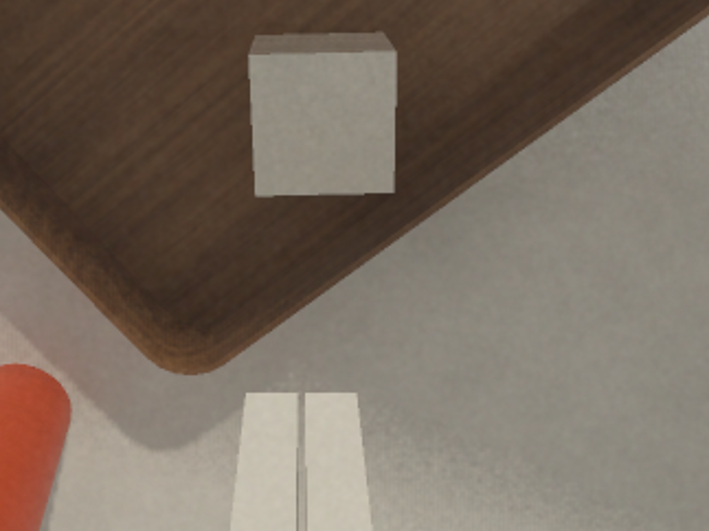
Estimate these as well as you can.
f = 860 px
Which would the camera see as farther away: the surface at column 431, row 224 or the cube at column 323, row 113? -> The surface at column 431, row 224.
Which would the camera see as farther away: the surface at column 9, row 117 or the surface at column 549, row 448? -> The surface at column 549, row 448.
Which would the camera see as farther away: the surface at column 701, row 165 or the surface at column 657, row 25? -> The surface at column 701, row 165.
